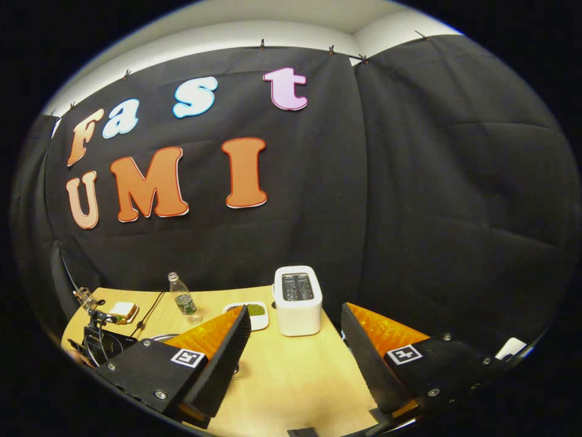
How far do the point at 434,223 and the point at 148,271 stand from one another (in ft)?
3.815

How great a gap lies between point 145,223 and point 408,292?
1107 millimetres

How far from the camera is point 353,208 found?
801 millimetres

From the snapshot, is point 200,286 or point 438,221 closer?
point 438,221

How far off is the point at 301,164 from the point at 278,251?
1.383 feet

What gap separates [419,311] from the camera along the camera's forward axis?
21.78 inches

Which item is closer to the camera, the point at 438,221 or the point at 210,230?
the point at 438,221

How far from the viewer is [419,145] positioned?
531 millimetres

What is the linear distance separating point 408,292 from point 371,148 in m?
0.660

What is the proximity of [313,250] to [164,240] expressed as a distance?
648mm

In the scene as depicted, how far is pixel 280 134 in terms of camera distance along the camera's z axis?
720 millimetres

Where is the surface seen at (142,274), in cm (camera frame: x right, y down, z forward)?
(-69.7, 27.2, 70.3)

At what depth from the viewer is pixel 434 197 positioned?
1.698 feet

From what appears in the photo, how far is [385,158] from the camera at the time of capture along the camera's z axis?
67.9 cm

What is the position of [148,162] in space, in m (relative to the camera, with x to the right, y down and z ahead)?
(-0.572, -0.276, 0.633)

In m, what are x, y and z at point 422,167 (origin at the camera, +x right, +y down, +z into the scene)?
(0.434, -0.205, 0.539)

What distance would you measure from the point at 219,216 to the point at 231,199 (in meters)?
0.090

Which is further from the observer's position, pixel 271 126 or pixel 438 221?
pixel 271 126

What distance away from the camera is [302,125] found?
2.356 ft

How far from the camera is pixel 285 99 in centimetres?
67.6

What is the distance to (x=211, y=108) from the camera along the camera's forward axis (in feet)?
2.105
